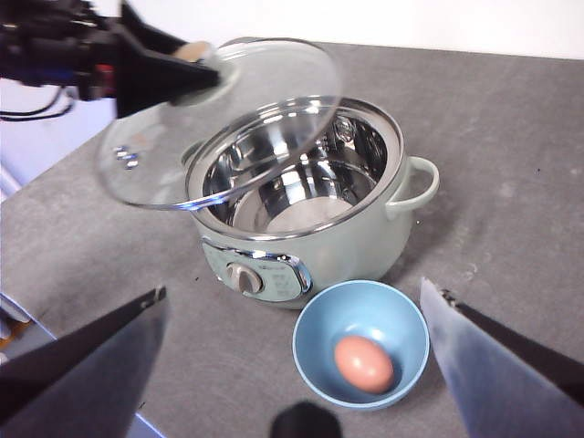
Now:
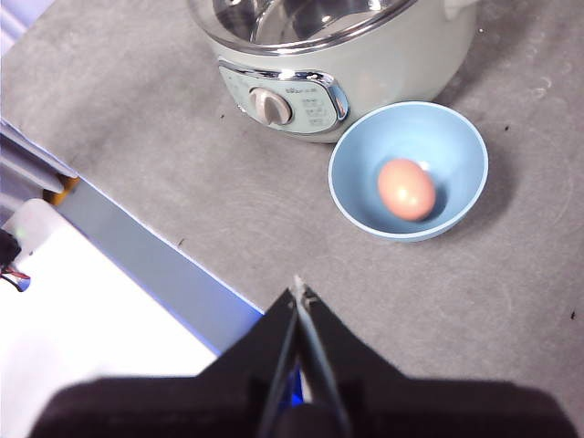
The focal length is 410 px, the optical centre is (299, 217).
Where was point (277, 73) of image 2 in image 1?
[251, 253]
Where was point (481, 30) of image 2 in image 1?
[418, 222]
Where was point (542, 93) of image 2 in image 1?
[470, 276]
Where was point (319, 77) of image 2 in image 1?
[287, 258]
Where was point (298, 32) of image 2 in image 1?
[270, 213]
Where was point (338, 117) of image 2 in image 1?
[303, 289]
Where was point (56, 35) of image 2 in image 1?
[48, 195]
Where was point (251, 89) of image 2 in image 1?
[228, 263]
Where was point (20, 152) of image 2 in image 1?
out of view
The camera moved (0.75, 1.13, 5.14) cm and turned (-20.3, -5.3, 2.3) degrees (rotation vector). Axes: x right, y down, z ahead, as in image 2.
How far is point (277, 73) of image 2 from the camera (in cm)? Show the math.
Same point in image 1: (251, 253)
Lens distortion: small
Without the rotation = (251, 253) rotated by (20.3, 5.3, -2.3) degrees = (287, 106)
Shift in y = 106 - 73 = 33 px
Pixels from centre = 106 - 217 = -111 px
Depth = (focal length * move down - pixels from centre * move ahead) / shift = (410 * 1.13 - (-111) * 5.14) / 33 = (463.3 - (-570.54)) / 33 = 1033.84 / 33 = 31.3 cm
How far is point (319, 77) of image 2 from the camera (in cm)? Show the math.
Same point in image 1: (287, 258)
Lens distortion: small
Without the rotation = (287, 258) rotated by (20.3, 5.3, -2.3) degrees = (324, 110)
Shift in y = 110 - 77 = 33 px
Pixels from centre = 110 - 217 = -107 px
Depth = (focal length * move down - pixels from centre * move ahead) / shift = (410 * 1.13 - (-107) * 5.14) / 33 = (463.3 - (-549.98)) / 33 = 1013.28 / 33 = 30.7 cm
